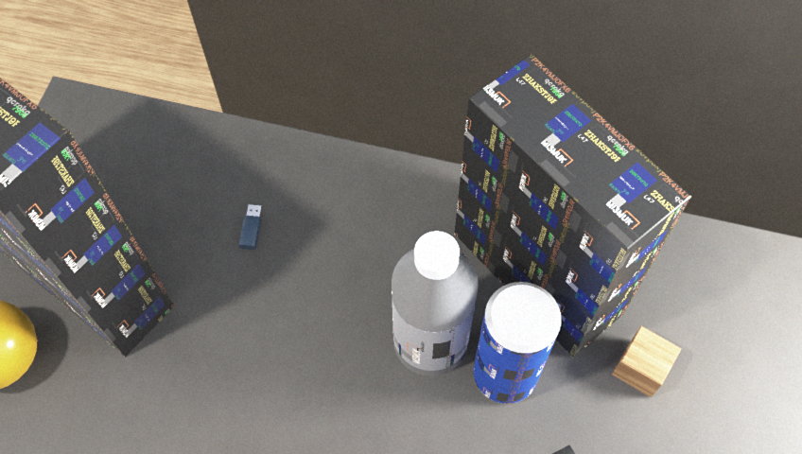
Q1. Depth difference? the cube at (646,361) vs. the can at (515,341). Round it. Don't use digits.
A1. Four inches

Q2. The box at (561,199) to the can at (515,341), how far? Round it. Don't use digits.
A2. Four inches

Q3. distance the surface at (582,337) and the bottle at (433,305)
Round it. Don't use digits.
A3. Six inches

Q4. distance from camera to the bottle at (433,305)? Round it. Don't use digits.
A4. Twenty-five inches

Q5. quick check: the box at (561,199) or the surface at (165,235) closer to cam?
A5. The box at (561,199)

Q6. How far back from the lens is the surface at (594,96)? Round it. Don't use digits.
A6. Forty-six inches

